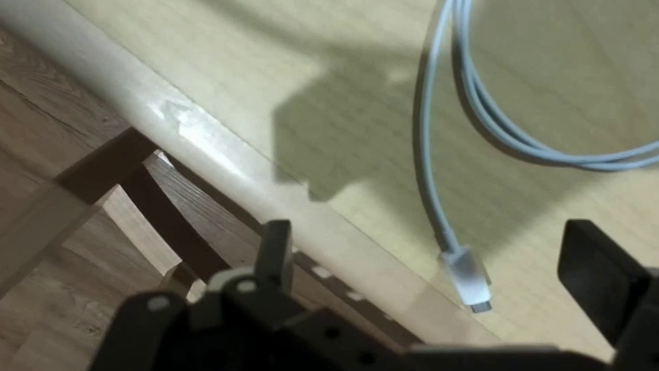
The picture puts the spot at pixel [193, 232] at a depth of 47 centimeters.
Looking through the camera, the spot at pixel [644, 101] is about 19 centimeters away.
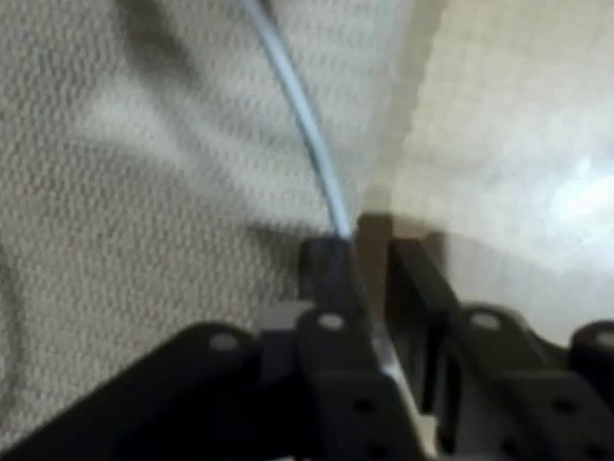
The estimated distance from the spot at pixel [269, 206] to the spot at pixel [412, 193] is 4 centimeters.
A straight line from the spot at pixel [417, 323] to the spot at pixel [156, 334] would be 6 centimeters long.
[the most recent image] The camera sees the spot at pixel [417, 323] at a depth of 15 centimeters.
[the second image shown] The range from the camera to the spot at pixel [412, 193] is 18 centimeters.
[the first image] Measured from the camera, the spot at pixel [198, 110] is 19 centimeters away.
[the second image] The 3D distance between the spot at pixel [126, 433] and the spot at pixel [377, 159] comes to 10 centimeters.
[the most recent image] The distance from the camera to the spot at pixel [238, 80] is 17 centimeters.
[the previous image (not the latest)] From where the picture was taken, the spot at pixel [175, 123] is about 19 centimeters away.
